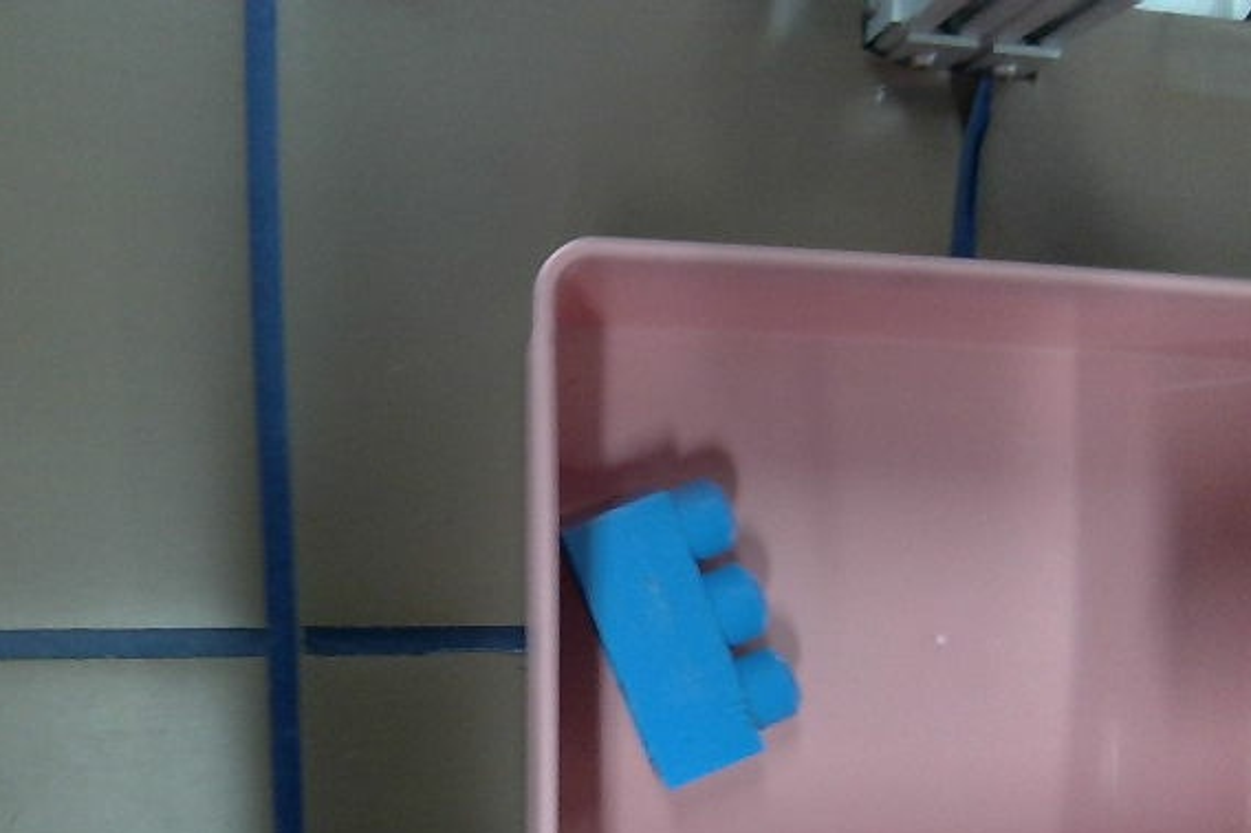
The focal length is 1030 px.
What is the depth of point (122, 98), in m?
0.312
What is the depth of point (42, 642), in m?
0.339
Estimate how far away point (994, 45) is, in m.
0.335
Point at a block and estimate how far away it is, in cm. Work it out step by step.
Pixel: (672, 618)
Edge pixels: (637, 501), (739, 759)
Apparent size = √((739 - 637)² + (759 - 501)²) = 277 px
Real size ≈ 9.3 cm
Depth = focal length × real size / apparent size = 1030 × 9.3 / 277 = 34.6 cm
